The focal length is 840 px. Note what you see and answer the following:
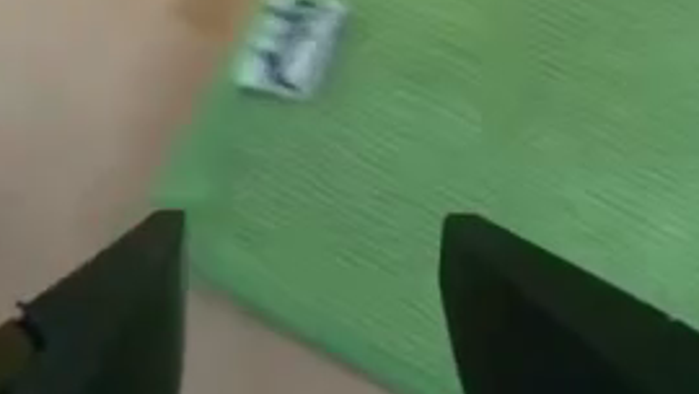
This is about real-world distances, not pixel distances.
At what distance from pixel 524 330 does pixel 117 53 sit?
0.117 meters

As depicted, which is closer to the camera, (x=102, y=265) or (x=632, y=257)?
(x=102, y=265)

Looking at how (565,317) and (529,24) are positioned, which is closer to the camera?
(565,317)

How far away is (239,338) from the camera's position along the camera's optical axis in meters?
0.171

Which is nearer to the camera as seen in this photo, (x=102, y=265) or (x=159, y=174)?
(x=102, y=265)

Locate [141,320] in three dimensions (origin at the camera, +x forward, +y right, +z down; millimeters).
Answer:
(77, -19, 11)

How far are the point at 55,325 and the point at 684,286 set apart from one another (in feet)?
0.460

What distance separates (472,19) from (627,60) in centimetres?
3.3

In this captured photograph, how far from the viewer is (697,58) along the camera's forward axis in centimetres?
18.2

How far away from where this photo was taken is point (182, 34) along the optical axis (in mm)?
174

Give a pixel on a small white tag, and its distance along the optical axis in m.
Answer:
(288,40), 0.176 m

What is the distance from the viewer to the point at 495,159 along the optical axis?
0.582 ft

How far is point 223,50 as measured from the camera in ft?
0.573

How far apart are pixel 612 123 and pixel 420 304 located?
54 mm

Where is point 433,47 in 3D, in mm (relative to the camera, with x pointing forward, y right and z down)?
(178, 17, -32)

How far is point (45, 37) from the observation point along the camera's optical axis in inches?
6.75

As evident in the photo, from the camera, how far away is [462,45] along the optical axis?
0.587 ft

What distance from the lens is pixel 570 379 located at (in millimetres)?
78
